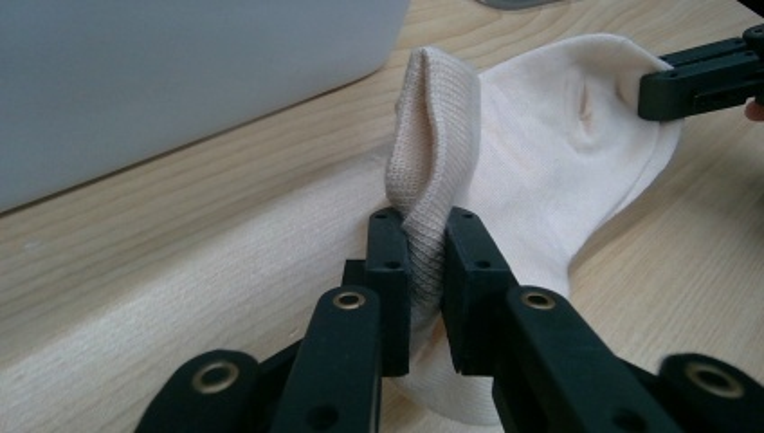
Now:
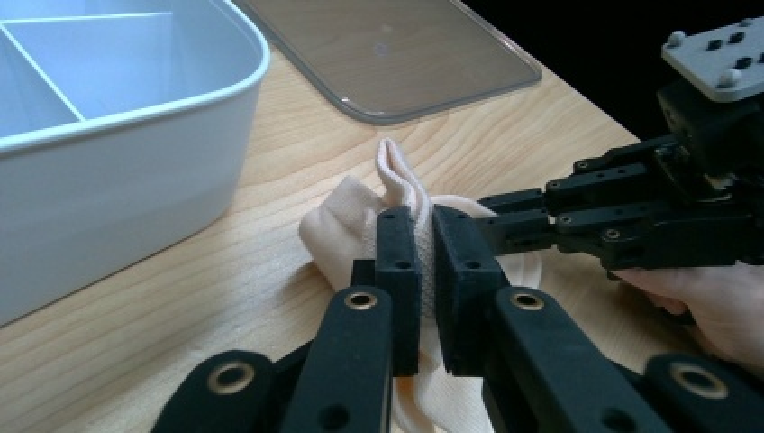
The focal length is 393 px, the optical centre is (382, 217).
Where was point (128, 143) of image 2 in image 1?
out of view
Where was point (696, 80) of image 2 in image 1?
out of view
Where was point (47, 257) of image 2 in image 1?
[286, 58]
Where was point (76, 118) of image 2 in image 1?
out of view
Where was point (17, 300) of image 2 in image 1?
[261, 97]
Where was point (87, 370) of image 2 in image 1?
[303, 159]
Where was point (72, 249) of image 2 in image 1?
[299, 57]
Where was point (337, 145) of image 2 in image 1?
[468, 23]
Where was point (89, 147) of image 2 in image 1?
out of view
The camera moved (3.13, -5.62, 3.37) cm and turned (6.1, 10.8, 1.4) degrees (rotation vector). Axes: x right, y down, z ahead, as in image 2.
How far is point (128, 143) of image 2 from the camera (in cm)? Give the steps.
In image 1: out of view, so can't triangulate
Depth by eye ≈ 10.2 cm
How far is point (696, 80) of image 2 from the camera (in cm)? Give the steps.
In image 1: out of view, so can't triangulate
Depth by eye ≈ 14.8 cm
